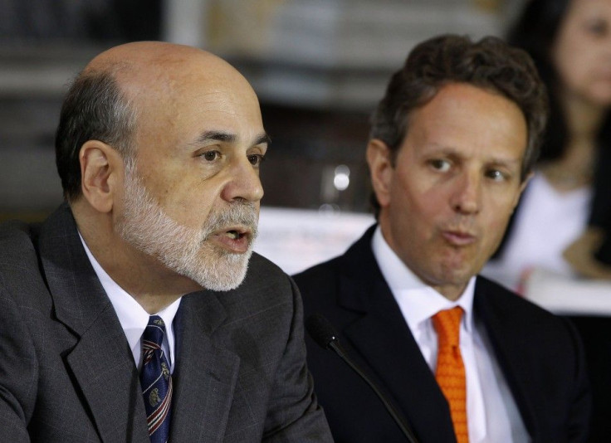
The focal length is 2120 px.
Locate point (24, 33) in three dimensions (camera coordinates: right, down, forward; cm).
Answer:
(-152, -102, 1147)

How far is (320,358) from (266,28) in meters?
7.33

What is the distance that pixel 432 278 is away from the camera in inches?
197

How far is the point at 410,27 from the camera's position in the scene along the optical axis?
11984 mm

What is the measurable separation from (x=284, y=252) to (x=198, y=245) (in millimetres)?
3159

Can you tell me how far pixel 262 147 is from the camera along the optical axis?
3916mm

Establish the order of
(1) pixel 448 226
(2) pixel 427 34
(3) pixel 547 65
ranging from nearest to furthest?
(1) pixel 448 226
(3) pixel 547 65
(2) pixel 427 34

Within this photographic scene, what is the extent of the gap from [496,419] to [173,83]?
61.4 inches

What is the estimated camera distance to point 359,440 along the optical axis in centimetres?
449

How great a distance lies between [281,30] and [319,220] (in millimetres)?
4968

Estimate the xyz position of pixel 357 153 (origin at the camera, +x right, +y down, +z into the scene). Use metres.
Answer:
(0.29, -0.39, 12.02)

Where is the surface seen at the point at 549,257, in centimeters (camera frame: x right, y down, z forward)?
(102, 15, 890)

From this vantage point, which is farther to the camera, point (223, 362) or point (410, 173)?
point (410, 173)

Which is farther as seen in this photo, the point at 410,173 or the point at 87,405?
the point at 410,173

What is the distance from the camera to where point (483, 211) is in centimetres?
496

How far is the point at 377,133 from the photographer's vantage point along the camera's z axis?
17.8 ft

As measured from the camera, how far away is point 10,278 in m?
3.55

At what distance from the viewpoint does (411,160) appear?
5.16 meters

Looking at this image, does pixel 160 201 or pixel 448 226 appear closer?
pixel 160 201

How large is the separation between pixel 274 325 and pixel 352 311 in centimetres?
73

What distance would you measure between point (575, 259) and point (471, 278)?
375 centimetres

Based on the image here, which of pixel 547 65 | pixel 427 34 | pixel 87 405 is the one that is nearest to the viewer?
pixel 87 405

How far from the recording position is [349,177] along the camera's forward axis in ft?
26.8
